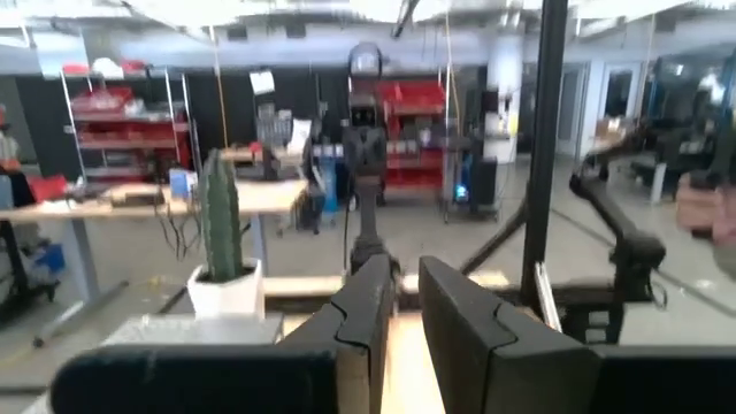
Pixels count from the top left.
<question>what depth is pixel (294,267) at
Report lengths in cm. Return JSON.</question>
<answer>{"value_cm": 304.7}</answer>
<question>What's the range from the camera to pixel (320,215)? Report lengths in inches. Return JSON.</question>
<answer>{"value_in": 152.5}</answer>
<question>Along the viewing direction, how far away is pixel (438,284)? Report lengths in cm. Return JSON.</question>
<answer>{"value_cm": 8.5}</answer>
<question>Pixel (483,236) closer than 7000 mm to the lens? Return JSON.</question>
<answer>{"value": true}</answer>
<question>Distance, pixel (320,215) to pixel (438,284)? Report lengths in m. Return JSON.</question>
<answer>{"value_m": 3.827}</answer>
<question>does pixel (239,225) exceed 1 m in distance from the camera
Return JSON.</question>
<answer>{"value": false}</answer>
